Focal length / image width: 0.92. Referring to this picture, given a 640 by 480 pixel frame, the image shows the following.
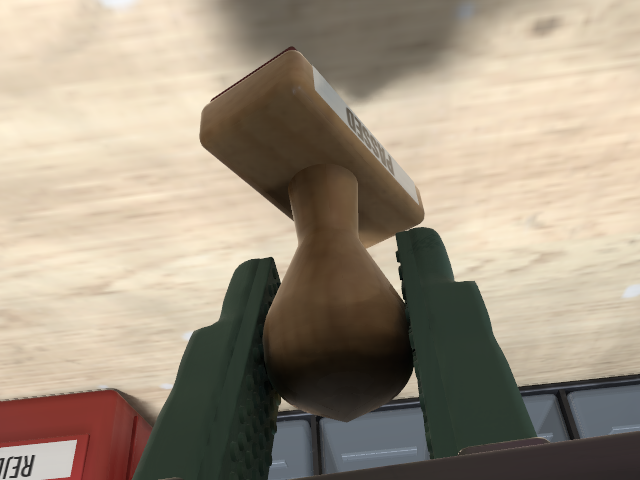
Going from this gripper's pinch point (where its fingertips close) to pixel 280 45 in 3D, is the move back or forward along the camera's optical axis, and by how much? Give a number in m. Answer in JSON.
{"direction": "forward", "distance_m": 0.056}

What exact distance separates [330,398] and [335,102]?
6.7 cm

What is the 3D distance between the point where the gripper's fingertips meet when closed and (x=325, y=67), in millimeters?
97

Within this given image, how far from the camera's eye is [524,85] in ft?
0.751

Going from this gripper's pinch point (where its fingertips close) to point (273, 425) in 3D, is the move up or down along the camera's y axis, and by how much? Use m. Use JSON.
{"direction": "down", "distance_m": 0.027}

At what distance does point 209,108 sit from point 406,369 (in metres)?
0.075

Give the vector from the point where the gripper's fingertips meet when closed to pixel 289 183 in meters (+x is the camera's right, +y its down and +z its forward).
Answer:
(-0.013, -0.024, -0.004)

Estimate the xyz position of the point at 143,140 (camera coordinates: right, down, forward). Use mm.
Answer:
(-71, -40, 239)

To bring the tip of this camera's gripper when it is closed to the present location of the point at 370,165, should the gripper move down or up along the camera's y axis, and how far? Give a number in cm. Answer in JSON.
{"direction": "up", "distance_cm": 2.8}

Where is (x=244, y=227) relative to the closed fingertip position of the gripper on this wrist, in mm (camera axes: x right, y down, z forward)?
(-42, -16, 135)

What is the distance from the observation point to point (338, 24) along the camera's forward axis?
203mm

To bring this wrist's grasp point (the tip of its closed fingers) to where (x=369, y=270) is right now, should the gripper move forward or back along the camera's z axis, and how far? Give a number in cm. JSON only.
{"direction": "back", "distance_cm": 3.1}

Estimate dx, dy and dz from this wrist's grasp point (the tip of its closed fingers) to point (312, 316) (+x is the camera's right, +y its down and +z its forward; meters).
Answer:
(-0.007, 0.005, -0.041)

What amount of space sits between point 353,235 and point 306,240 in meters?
0.011

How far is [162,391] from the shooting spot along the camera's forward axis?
43.1 cm

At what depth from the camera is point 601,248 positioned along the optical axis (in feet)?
1.050

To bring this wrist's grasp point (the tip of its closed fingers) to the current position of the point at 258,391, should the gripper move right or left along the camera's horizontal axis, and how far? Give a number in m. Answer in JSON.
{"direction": "left", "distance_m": 0.017}

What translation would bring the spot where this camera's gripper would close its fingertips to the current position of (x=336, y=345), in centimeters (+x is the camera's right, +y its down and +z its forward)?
(-0.3, 1.0, -4.4)

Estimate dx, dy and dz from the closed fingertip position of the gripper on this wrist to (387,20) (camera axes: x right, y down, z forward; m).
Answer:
(0.018, -0.085, 0.051)

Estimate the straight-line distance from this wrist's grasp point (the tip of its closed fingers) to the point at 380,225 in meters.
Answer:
0.021
